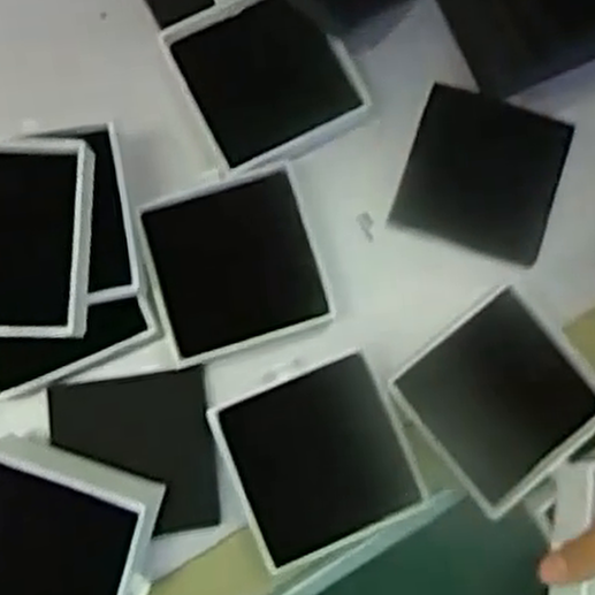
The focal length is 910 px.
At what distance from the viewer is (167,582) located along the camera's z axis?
491 millimetres

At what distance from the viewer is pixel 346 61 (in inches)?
19.38

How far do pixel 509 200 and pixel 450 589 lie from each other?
0.906 ft

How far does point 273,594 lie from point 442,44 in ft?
1.058

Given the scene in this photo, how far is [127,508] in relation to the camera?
17.48 inches

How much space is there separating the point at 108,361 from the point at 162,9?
0.674 feet

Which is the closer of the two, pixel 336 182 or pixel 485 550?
pixel 336 182

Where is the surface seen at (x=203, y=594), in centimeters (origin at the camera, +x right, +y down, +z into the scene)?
(-4.9, 15.5, 49.4)

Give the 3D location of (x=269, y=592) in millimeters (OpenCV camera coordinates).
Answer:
(-14, 155, 498)

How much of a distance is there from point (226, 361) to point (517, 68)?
0.703 ft

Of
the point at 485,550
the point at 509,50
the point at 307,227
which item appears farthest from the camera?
the point at 485,550

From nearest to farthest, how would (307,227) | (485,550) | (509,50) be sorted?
(509,50)
(307,227)
(485,550)

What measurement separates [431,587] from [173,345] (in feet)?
0.894

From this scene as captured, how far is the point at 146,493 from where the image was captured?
1.504ft

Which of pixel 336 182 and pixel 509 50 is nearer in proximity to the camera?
pixel 509 50

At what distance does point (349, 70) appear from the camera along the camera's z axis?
49.2cm

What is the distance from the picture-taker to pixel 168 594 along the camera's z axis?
49.1 cm

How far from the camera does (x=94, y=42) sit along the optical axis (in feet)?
1.721

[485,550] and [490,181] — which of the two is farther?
[485,550]

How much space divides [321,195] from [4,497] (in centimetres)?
22.7

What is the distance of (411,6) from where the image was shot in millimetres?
524

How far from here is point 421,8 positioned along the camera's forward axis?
20.66 inches

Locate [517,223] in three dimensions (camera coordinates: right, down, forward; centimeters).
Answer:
(12.3, -4.1, 50.2)
